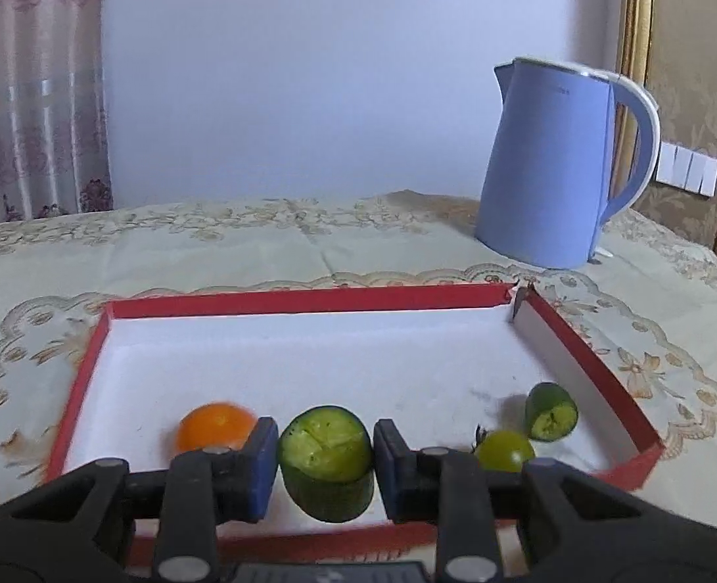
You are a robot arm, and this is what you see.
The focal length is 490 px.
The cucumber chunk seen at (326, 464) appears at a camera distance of 14 cm.
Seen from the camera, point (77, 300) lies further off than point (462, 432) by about 9 cm.
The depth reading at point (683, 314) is 46 cm.
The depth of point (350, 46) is 102 cm.
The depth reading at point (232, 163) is 117 cm.
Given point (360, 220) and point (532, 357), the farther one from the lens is point (360, 220).
